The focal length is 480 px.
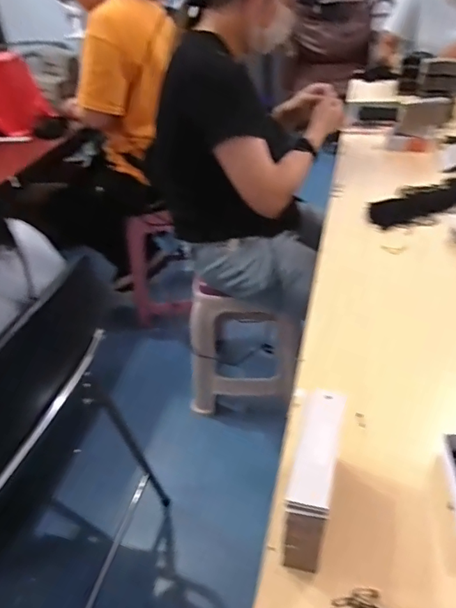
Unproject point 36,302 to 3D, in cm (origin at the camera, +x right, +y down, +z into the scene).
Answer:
(-24.1, 0.1, 62.8)

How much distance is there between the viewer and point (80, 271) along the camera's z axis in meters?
0.72

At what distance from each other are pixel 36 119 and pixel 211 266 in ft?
2.95

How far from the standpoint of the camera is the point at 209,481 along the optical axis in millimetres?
1203

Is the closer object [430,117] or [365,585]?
[365,585]

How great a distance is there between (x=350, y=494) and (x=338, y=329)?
10.03 inches

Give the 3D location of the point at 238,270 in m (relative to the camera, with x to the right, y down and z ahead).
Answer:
(0.027, -0.077, 1.169)

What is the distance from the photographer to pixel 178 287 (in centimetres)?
195.7

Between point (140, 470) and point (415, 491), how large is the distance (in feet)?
2.92

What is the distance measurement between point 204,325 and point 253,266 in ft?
0.89

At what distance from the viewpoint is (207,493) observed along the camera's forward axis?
47.03 inches

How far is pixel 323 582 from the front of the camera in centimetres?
38.5

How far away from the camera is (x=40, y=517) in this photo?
3.960 feet

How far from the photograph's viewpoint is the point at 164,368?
1.83m

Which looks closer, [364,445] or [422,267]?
[364,445]

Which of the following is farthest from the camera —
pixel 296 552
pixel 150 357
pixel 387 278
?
pixel 150 357

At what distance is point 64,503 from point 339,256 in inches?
35.97

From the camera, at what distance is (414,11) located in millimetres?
2019

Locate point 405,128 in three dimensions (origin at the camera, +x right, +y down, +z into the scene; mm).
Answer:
(459, -445, 1262)

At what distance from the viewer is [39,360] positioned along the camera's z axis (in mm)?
679

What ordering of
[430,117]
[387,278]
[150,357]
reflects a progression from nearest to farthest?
[387,278] → [430,117] → [150,357]

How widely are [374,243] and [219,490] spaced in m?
0.73

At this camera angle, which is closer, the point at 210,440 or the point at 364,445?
the point at 364,445
